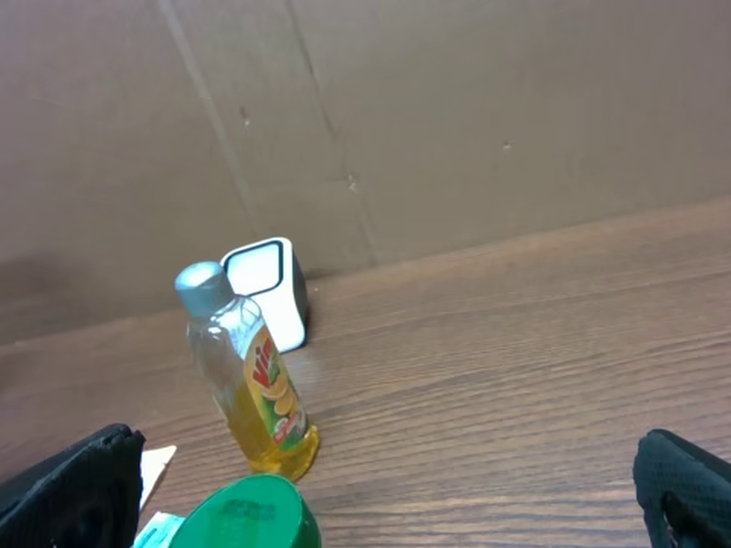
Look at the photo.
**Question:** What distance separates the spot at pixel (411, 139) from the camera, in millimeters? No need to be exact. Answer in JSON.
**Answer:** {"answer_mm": 577}

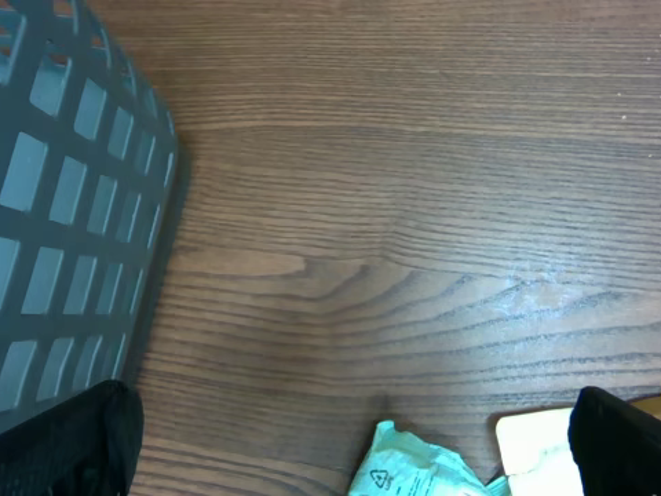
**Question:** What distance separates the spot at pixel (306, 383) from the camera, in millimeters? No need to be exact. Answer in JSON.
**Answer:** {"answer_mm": 270}

